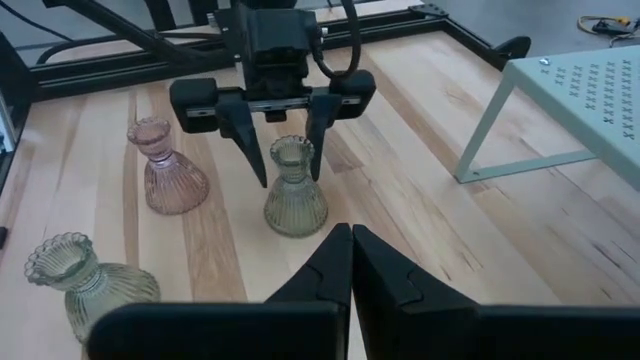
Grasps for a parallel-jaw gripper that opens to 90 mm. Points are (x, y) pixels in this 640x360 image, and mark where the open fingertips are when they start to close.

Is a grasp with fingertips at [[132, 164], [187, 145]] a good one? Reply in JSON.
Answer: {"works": true}

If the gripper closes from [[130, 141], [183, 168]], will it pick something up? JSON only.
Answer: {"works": true}

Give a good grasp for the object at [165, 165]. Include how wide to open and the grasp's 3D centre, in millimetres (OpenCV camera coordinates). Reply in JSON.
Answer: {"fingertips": [[131, 169], [191, 146]], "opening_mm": 59, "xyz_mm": [-157, -24, 320]}

